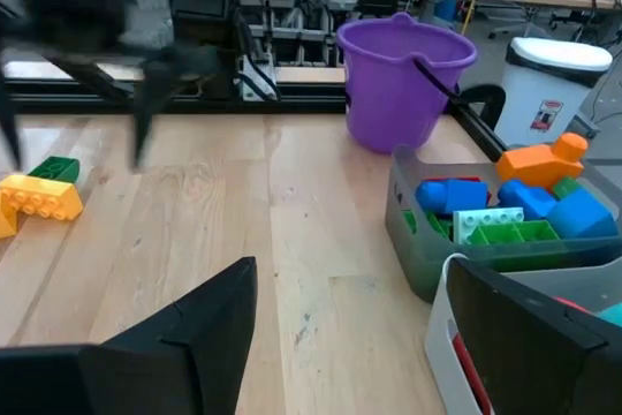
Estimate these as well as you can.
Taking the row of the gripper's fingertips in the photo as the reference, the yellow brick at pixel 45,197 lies above it.
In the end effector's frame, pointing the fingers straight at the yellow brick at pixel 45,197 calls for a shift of 26 centimeters to the left and 5 centimeters down.
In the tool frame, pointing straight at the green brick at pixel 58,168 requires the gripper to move down.
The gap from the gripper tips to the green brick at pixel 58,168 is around 40 centimeters.
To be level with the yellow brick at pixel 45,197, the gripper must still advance 22 centimeters.
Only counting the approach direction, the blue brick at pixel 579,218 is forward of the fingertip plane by 17 centimeters.
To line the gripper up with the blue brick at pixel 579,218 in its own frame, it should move 19 centimeters to the right and 5 centimeters down.
